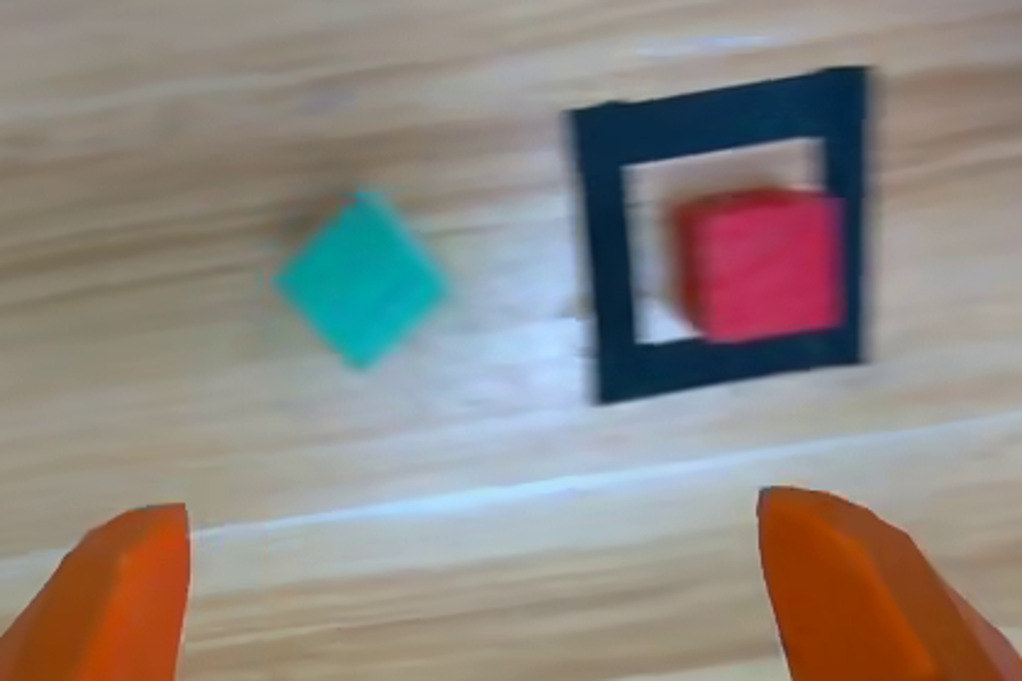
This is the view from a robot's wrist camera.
Teleop here, how wide is the green cube so I can set the jaws? Reply in plain English.
Answer:
Somewhere near 42 mm.
Can you estimate how far the rectangular block seen at column 767, row 267 is from the green cube seen at column 362, row 277? Reply in plain English.
Answer:
Around 125 mm, point to point.
